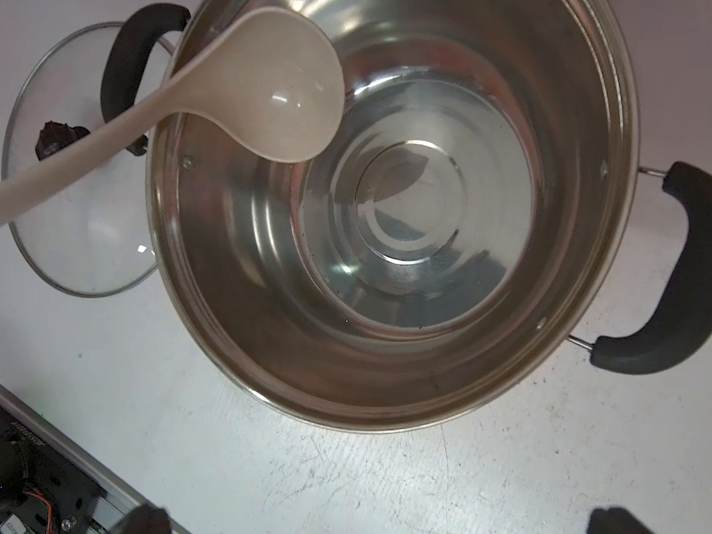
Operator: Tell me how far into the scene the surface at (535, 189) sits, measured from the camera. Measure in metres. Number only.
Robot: 0.305
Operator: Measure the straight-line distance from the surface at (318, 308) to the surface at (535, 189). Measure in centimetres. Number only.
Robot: 17.7
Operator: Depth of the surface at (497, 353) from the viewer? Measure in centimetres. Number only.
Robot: 22.8
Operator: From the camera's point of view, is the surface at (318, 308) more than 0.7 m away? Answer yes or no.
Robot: no
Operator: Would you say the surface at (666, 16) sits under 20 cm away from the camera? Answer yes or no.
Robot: no
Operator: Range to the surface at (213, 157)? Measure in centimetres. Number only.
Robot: 31.3
